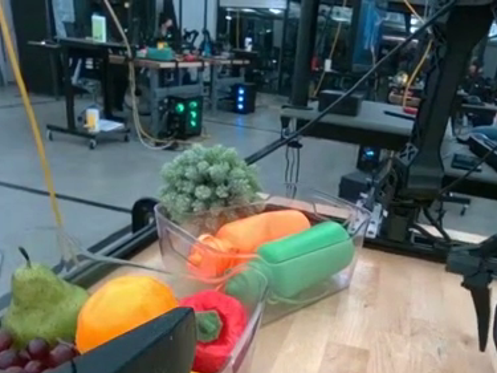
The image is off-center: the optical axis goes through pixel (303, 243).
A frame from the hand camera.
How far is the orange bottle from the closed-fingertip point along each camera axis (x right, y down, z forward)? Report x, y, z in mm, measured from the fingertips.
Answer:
(-109, -11, 431)
